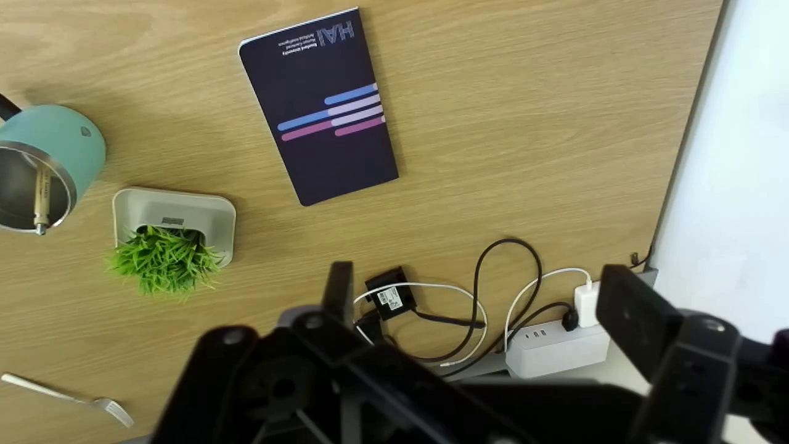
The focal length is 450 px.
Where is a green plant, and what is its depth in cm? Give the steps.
Pixel: (163, 256)
Opposite edges: (160, 293), (171, 228)
Span in pixels = √((171 - 160)² + (293 - 228)²) = 66 px
Physical span ≈ 7.9 cm
Distance = focal length × physical span / span in pixels = 450 × 7.9 / 66 = 53.9 cm
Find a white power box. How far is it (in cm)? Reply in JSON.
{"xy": [549, 350], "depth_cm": 81.2}
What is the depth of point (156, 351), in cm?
70.5
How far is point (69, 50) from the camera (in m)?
0.451
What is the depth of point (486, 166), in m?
0.626
